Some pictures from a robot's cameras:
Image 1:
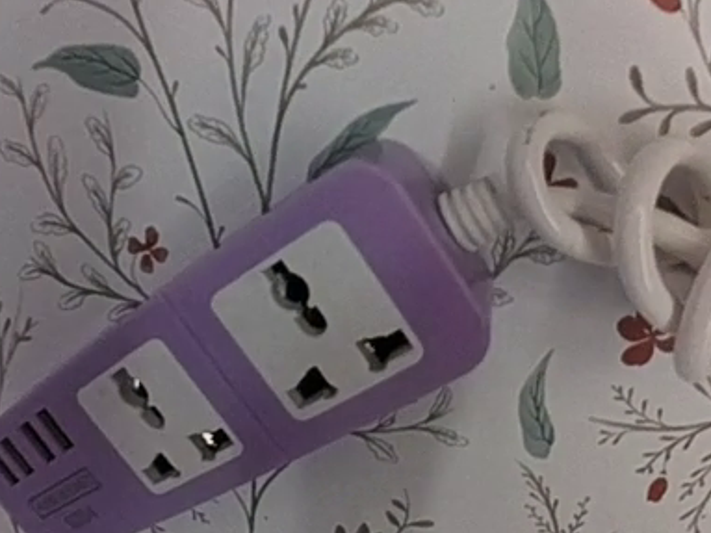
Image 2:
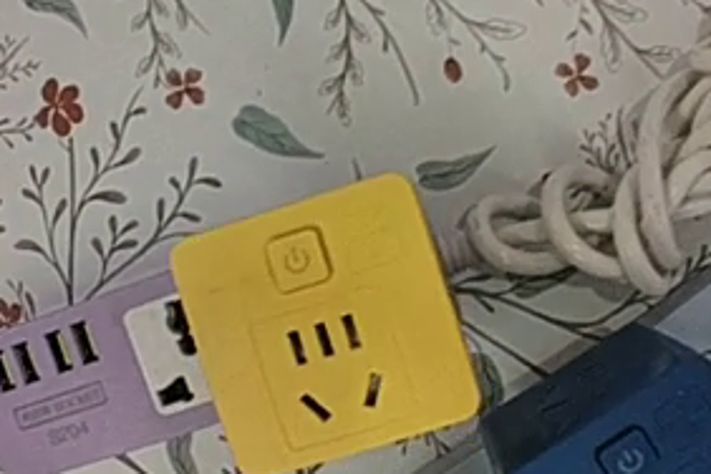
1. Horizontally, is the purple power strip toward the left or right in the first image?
left
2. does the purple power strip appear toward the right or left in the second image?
left
